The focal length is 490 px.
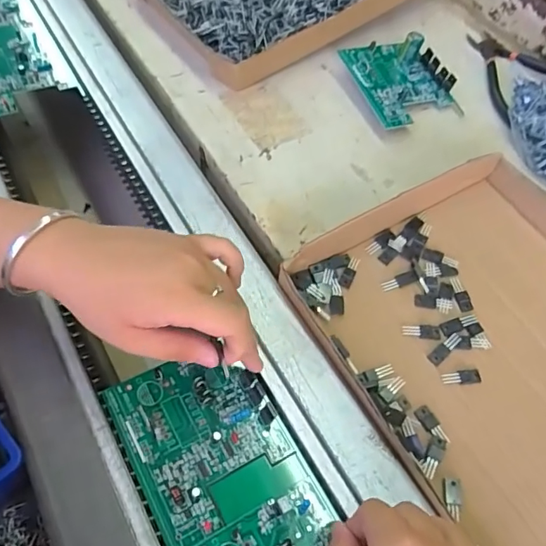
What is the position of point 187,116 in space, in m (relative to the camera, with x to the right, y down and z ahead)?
(-0.085, -0.156, 0.492)

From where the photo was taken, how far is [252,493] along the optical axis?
291mm

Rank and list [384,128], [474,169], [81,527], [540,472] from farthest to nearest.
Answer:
[384,128] > [474,169] > [540,472] > [81,527]

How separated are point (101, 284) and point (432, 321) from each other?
0.795 feet

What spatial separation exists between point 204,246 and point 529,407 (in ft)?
0.83

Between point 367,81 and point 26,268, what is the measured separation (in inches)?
14.82

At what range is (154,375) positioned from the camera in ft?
1.06

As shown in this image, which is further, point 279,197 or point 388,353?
point 279,197

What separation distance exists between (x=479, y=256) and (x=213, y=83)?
1.063 feet

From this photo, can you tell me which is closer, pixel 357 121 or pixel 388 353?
pixel 388 353

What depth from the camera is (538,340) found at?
36.9 cm

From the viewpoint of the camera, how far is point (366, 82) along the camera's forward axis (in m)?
0.49

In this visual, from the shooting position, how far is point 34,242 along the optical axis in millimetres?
260

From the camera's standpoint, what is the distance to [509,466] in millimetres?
323

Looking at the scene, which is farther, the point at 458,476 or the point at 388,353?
the point at 388,353

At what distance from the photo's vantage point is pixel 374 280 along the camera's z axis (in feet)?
1.26

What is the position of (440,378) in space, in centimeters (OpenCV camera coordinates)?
(12.0, 7.6, 34.8)

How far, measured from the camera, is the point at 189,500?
0.28 m

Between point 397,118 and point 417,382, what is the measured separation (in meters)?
0.26

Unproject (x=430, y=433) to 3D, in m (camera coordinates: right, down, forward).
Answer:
(0.106, 0.109, 0.328)

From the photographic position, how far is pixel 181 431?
30.7 centimetres

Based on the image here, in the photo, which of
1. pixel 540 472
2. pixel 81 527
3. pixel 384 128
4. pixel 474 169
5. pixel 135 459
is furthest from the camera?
pixel 384 128

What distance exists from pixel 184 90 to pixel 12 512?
40.6 centimetres
